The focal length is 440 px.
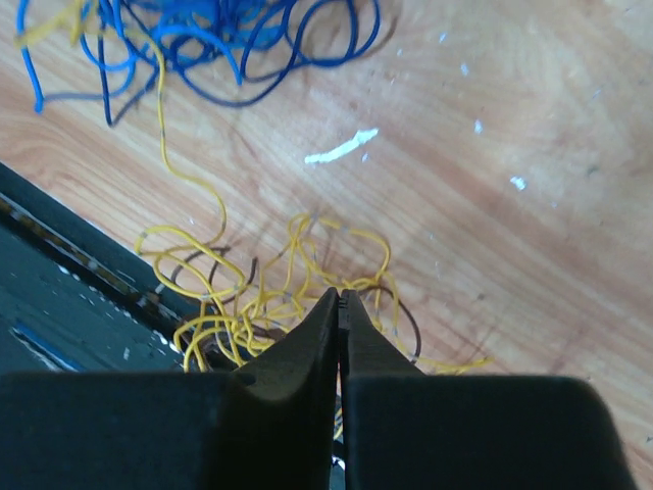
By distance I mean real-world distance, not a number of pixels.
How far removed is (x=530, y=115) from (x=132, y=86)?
0.172 m

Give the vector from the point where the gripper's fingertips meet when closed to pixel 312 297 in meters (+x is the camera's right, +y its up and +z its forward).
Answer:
(-0.012, -0.007, 0.063)

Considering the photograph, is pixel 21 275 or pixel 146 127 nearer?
pixel 146 127

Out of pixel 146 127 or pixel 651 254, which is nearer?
pixel 651 254

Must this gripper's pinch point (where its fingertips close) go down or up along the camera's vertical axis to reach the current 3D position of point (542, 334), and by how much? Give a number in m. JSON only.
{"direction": "down", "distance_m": 0.019}

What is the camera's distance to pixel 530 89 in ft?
0.496

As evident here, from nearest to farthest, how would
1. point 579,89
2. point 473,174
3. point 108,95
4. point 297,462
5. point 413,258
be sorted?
point 297,462 < point 579,89 < point 473,174 < point 413,258 < point 108,95

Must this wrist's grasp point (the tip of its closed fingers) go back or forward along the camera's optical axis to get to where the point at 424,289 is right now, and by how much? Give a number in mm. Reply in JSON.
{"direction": "forward", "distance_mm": 42}

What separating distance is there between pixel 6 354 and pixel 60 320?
59 mm

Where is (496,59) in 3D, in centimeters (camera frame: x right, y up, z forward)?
(6.1, 6.6, 15.2)

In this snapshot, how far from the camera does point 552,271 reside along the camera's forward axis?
170mm

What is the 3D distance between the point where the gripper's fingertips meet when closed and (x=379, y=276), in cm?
5.0

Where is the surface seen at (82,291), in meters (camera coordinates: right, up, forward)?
(-0.141, -0.027, 0.265)

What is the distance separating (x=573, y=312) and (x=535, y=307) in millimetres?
15

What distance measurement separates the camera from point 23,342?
28.9 centimetres

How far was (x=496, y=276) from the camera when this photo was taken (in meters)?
0.178

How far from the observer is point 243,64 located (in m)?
0.182

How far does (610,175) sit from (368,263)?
0.332ft

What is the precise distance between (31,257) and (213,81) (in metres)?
0.166

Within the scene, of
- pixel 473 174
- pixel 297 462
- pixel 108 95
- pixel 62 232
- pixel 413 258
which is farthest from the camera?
pixel 62 232

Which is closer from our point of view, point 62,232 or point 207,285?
point 207,285

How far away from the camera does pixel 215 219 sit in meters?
0.215

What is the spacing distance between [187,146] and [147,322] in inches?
4.40

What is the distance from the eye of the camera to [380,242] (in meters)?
0.191

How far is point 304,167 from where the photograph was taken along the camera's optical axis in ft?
0.626

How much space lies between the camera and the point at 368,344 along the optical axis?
94 mm

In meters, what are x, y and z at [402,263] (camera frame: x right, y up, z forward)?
(0.034, -0.008, 0.191)
